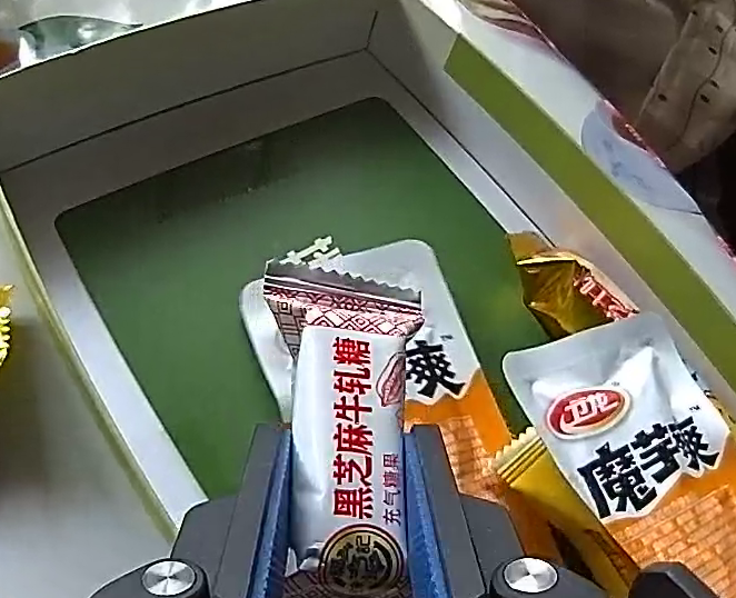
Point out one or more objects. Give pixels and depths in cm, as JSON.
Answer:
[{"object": "shallow green-lined cardboard box", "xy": [167, 249], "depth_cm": 18.0}]

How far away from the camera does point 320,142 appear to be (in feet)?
0.70

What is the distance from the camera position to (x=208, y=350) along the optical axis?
0.17 metres

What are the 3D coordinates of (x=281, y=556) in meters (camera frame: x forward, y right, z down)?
(0.095, -0.012, 0.038)

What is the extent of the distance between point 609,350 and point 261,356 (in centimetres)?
8.5

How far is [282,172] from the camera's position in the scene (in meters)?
0.20

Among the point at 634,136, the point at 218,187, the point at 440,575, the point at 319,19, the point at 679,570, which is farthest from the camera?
the point at 634,136

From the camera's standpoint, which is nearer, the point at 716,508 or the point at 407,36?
the point at 716,508

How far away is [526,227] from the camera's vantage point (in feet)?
0.70

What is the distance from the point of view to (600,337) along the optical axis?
0.16 m

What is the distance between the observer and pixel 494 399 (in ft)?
0.57

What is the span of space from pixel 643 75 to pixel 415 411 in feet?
1.53

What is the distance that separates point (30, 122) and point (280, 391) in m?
0.10

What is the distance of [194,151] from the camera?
0.20 metres

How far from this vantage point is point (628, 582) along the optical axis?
5.32 inches

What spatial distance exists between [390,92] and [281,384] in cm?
12.0

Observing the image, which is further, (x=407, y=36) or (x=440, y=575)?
(x=407, y=36)

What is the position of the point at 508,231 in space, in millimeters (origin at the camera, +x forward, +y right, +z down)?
(211, 44, -21)
